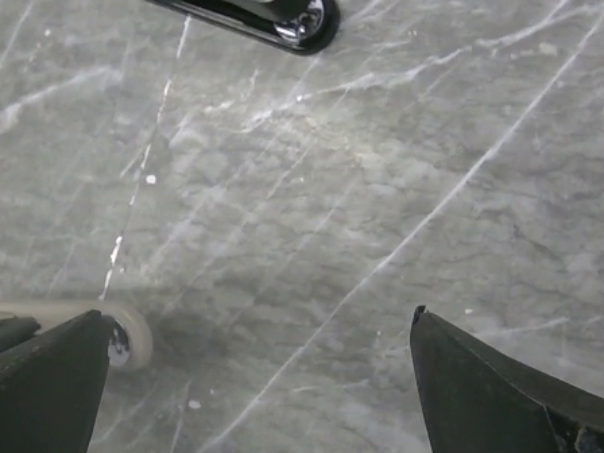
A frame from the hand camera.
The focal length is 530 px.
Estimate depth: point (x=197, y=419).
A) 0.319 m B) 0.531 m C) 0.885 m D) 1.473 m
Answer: A)
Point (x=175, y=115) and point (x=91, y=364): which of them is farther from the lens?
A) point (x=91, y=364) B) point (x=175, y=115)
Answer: B)
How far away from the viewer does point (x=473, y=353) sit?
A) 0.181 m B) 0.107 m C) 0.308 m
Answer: B)
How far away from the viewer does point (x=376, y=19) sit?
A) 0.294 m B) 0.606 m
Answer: A)
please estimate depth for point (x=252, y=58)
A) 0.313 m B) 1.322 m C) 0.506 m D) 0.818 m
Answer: A)
